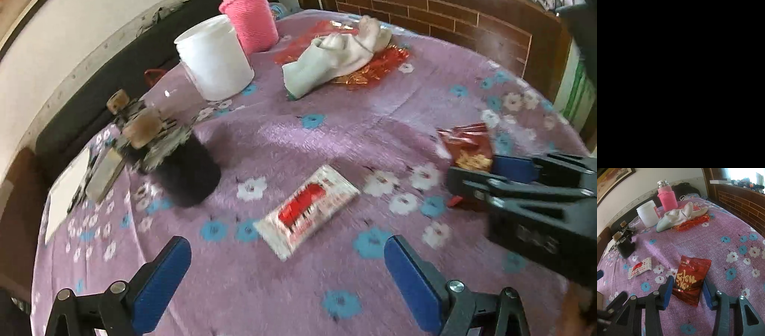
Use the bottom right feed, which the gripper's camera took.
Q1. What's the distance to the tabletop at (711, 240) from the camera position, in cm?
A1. 17.0 cm

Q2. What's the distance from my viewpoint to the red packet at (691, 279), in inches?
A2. 4.3 in

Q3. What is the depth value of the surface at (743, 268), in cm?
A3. 10.7 cm

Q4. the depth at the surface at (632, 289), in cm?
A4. 14.9 cm

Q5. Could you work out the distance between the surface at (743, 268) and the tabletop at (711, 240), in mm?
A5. 93 mm

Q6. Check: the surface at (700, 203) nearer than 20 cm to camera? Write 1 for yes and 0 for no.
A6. 0

